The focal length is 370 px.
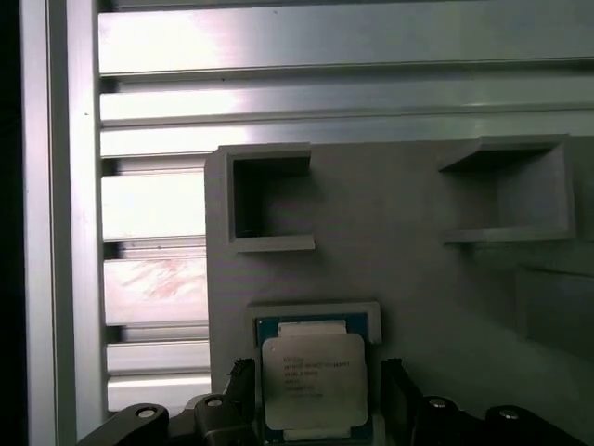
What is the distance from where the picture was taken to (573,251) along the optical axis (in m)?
0.169

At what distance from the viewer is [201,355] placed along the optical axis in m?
0.173

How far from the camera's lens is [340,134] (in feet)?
0.580

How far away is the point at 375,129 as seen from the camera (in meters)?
0.177

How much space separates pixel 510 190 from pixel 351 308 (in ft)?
0.281

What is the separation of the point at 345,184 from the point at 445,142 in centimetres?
5.1

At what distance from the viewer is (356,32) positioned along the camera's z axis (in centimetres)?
17.7

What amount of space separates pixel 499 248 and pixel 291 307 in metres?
0.099

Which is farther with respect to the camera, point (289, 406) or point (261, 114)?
point (261, 114)

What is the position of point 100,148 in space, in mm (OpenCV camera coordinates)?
(-94, -39, 176)

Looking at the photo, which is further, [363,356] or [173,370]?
[173,370]

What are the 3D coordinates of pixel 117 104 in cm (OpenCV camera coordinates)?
(-8.6, -6.0, 17.7)

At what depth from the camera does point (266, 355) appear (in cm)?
15.1

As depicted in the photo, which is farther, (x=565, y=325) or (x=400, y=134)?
(x=400, y=134)

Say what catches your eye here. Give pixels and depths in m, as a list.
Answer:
- cpu [312,386]: 0.150 m
- slatted table [153,204]: 0.175 m

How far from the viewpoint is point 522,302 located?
0.542ft

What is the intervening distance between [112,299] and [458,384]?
0.165m

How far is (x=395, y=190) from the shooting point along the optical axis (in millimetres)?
169
